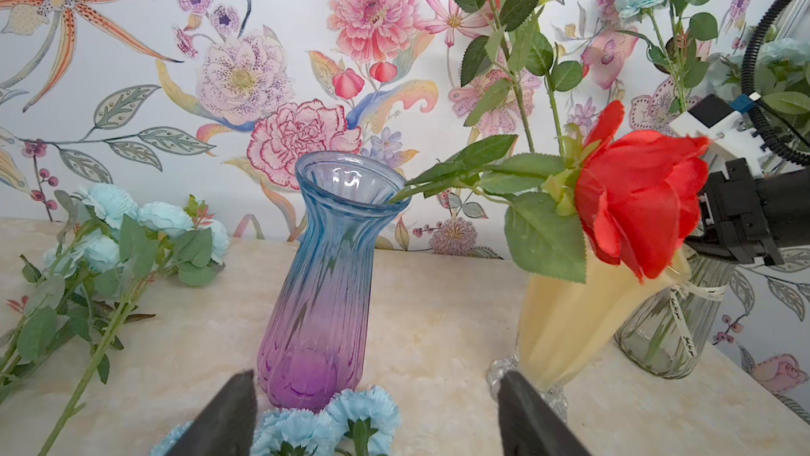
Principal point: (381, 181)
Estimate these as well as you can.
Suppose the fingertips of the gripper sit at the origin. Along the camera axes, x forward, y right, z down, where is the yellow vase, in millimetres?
252, 168, 63

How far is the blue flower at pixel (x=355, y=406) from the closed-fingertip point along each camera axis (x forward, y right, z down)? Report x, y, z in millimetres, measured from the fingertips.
232, -20, 132

